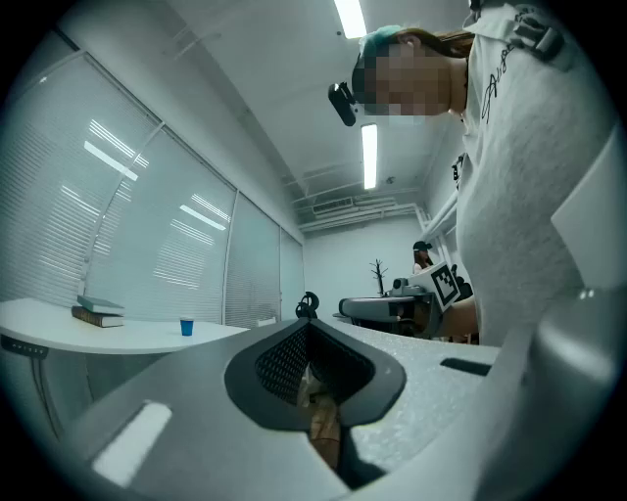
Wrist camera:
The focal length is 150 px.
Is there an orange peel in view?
no
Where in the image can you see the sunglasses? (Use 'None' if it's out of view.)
None
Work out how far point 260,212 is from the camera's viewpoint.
about 7 feet
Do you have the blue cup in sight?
yes
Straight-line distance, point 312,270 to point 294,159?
about 8 feet
